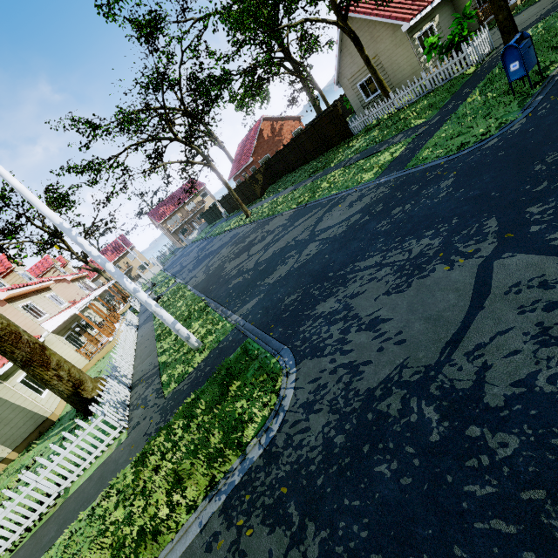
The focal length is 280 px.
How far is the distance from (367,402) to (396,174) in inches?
315

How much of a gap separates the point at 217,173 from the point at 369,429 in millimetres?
24124

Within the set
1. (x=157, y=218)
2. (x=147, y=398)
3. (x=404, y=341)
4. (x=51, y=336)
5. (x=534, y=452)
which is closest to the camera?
(x=534, y=452)

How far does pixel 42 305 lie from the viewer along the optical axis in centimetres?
1911

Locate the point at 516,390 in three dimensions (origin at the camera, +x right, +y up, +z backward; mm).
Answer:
(2284, -1068, -2682)

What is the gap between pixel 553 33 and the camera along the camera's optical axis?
9.39m

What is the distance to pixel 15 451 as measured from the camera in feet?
41.1

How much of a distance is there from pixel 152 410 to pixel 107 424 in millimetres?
2464

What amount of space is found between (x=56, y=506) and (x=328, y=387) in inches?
307

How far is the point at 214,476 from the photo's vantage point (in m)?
4.36

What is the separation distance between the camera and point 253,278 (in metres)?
10.8

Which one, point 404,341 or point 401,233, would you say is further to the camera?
point 401,233

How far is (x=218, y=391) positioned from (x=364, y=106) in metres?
21.3

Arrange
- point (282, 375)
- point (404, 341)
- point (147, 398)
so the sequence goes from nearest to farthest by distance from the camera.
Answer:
point (404, 341)
point (282, 375)
point (147, 398)

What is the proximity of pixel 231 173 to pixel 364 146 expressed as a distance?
34.0 m

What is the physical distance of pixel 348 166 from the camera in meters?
14.5

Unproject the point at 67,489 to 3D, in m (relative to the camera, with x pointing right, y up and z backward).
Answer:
(-5.32, -5.29, -7.02)

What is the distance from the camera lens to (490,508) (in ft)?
7.25

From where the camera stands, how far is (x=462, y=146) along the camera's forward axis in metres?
7.58

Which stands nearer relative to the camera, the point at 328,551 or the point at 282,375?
the point at 328,551

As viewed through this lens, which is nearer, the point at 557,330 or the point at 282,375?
the point at 557,330

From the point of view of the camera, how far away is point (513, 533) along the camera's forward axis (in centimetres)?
204

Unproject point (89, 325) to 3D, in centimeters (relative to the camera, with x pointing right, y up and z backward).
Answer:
(-1577, -388, -2320)
